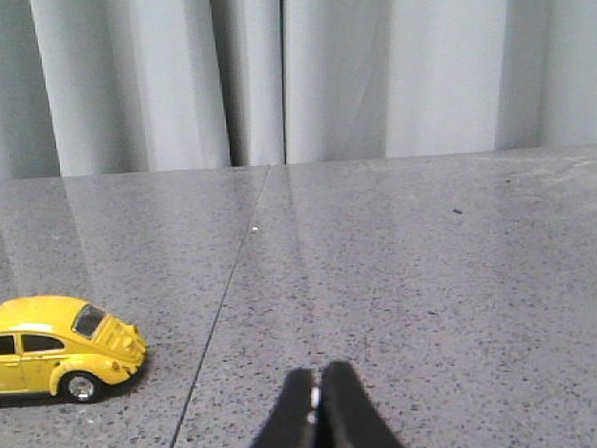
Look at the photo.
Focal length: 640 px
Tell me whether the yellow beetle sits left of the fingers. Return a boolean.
true
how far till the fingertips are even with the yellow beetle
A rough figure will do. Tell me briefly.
Roughly 0.16 m.
